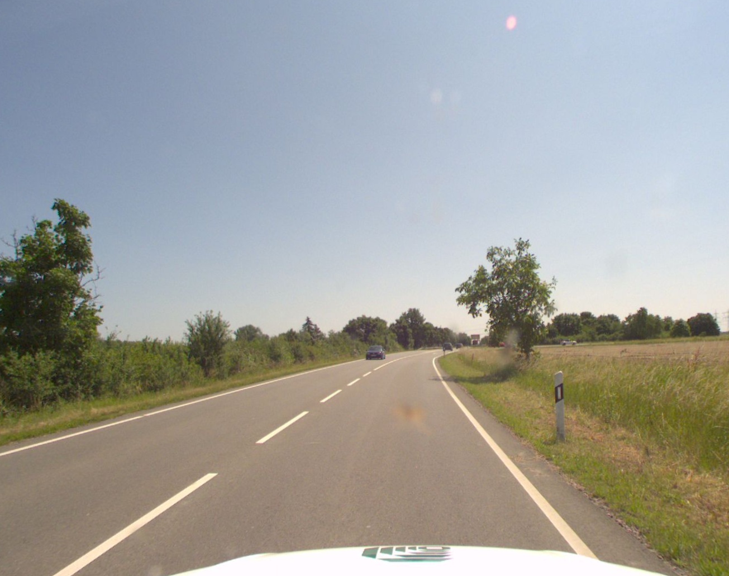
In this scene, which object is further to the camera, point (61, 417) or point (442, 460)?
point (61, 417)

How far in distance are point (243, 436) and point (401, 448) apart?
2.87 metres

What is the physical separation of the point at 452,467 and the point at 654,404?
4342 millimetres

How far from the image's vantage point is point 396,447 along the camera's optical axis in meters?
7.80

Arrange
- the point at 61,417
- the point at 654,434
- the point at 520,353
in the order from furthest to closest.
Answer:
the point at 520,353
the point at 61,417
the point at 654,434

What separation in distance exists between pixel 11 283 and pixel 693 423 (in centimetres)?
1770

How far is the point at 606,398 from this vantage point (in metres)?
10.3

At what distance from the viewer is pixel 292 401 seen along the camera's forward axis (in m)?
14.5

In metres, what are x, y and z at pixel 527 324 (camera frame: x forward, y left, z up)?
(22.27, -6.90, -1.55)

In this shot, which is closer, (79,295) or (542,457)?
(542,457)

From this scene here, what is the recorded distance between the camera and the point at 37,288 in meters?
16.7

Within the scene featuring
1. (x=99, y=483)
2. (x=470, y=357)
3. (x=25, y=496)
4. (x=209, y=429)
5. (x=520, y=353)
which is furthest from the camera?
(x=470, y=357)

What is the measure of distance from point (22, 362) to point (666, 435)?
15.8 m

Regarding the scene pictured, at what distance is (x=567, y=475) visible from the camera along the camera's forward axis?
5.87 m

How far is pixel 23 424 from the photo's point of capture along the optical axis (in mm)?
11224

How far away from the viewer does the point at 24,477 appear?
6.44 m

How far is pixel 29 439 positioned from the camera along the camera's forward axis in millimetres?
9264

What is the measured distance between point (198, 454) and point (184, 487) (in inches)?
71.5

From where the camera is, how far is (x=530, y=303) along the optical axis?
2279cm

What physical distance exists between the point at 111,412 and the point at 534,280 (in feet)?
57.0

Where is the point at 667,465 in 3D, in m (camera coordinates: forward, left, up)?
(6.36, -3.81, -2.18)

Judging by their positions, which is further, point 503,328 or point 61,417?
point 503,328

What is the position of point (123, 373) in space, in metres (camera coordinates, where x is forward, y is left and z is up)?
(18.45, 7.96, -2.87)
